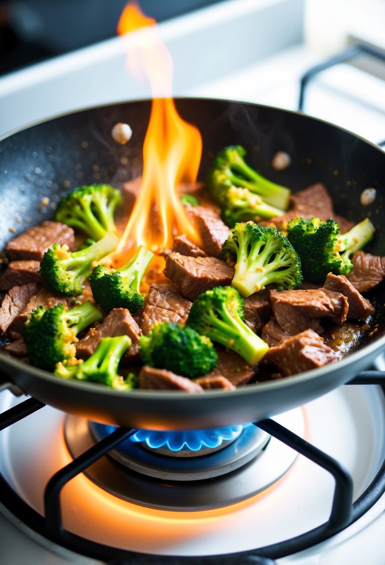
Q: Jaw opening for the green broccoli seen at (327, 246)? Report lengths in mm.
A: 37 mm
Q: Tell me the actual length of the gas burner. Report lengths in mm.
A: 130 mm
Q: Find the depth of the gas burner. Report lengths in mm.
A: 527 mm
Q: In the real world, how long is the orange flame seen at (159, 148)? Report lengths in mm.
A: 165 mm
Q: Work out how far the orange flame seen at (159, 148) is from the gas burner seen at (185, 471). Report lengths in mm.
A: 235 mm
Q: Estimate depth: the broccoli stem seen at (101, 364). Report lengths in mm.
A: 493 mm
